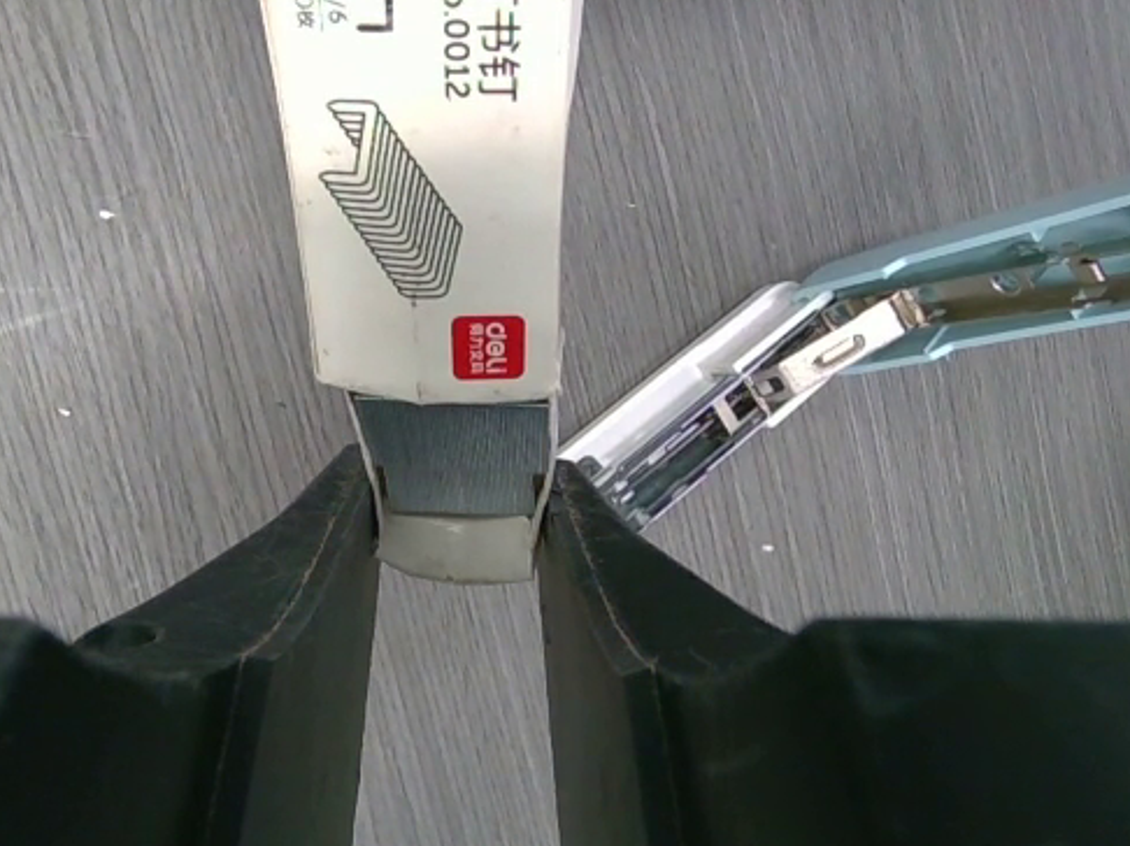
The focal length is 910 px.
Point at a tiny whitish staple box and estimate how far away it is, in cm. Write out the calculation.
Location: (422, 22)
Edges: (287, 152), (563, 152)
Size in pixels = 563 - 287 = 276 px
Real size ~ 2.9 cm
Distance from the camera = focal length * real size / size in pixels = 910 * 2.9 / 276 = 9.6 cm
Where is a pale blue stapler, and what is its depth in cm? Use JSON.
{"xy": [1110, 254], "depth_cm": 19.2}
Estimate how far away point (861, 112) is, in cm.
28.7
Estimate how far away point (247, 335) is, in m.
0.234
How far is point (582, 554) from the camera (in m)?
0.098
